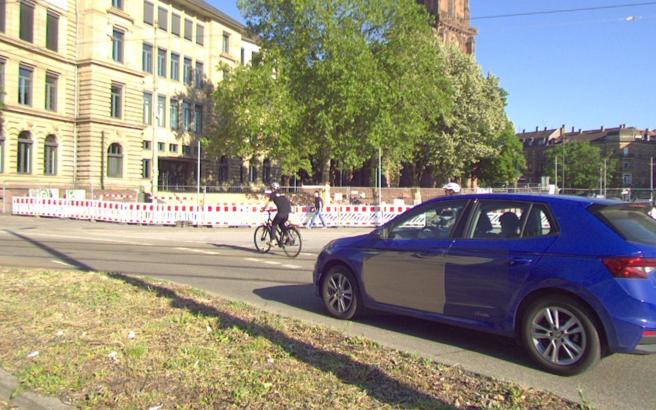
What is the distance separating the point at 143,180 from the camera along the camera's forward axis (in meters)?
46.2

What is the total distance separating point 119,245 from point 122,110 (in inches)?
1222

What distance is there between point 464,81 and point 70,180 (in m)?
32.8

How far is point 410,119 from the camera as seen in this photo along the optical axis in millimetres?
38098

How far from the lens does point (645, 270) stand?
150 inches

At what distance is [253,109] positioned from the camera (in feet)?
114

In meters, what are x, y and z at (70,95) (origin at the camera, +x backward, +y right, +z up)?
(-40.10, -20.23, 8.33)

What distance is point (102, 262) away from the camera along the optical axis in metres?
11.5

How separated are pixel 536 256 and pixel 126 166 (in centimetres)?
4336

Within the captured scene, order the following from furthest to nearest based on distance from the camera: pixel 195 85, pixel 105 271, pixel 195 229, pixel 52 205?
pixel 195 85
pixel 52 205
pixel 195 229
pixel 105 271

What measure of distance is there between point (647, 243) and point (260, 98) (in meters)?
34.5

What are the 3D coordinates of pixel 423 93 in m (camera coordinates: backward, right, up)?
(-38.17, 7.02, 7.98)

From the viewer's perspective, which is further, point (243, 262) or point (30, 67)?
point (30, 67)

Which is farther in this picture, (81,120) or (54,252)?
(81,120)

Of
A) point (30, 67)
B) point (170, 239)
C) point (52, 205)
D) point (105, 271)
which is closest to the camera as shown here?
point (105, 271)

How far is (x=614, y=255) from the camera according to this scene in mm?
3966

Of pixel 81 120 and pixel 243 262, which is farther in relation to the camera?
pixel 81 120

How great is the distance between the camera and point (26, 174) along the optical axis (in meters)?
37.1

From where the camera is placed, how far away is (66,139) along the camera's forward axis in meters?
39.9

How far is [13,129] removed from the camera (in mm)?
35123

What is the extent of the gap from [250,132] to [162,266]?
25358mm

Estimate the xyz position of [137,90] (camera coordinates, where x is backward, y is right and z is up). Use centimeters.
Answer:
(-4408, -1640, 953)

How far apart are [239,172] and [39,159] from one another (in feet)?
77.3
